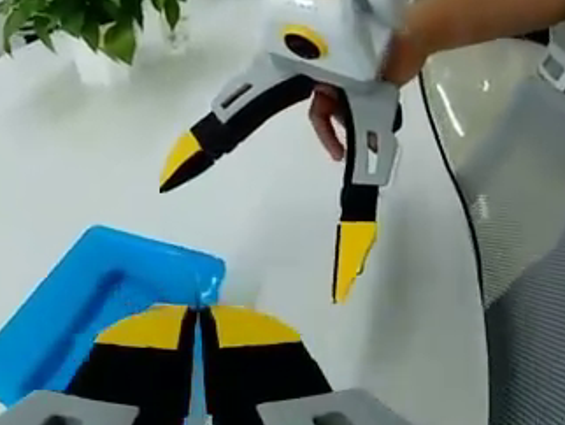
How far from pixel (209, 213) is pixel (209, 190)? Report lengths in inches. 1.5 inches.
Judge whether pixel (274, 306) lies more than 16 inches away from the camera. No.
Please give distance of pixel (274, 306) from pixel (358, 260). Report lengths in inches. 4.3 inches.
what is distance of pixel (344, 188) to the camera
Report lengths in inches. 9.0 inches.
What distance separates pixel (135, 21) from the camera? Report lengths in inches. 21.0 inches.
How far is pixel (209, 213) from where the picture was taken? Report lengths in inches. 15.1 inches.
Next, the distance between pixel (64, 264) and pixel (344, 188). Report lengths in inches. 8.3 inches.
